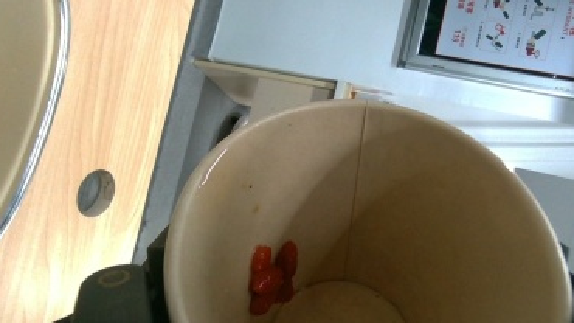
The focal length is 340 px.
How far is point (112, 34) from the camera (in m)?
0.32
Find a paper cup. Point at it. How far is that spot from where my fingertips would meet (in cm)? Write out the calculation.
Where the fingertips would meet: pixel (337, 206), depth ~ 11.2 cm
Paper cup: pixel (371, 233), depth ~ 13.1 cm
Ahead = object depth - fingertip depth = 13.1 - 11.2 = 1.9 cm
Right of the fingertips ~ 1.5 cm
Down from the fingertips ~ 1.2 cm
Total distance = sqrt(ahead**2 + right**2 + down**2) = sqrt(1.9**2 + 1.5**2 + 1.2**2) = 2.7 cm
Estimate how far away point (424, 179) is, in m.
0.10
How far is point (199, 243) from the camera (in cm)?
7.7
